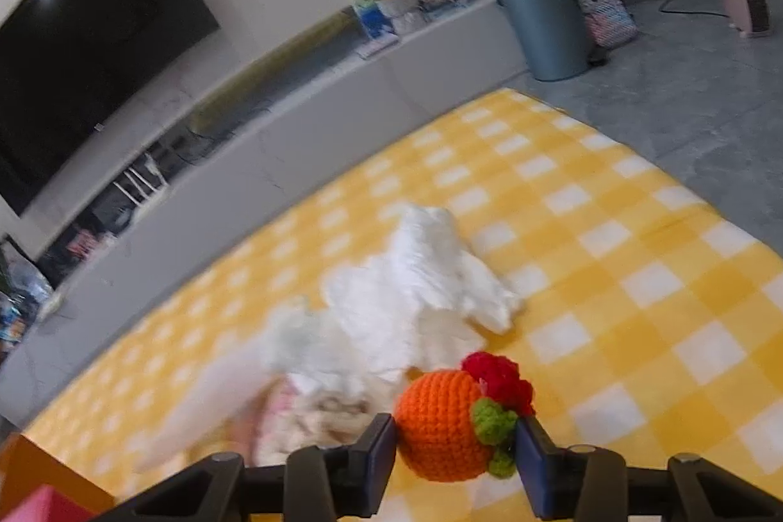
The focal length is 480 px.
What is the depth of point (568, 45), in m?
1.319
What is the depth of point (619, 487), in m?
0.076
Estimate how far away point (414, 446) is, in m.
0.128
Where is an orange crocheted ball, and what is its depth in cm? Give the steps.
Pixel: (441, 448)
Opposite edges: (429, 372), (453, 481)
Size in the image = sqrt((453 - 429)^2 + (481 - 372)^2) = 112 px
Real size: about 3.1 cm
Distance from the camera = focal length * real size / size in the image = 480 * 3.1 / 112 = 13.3 cm
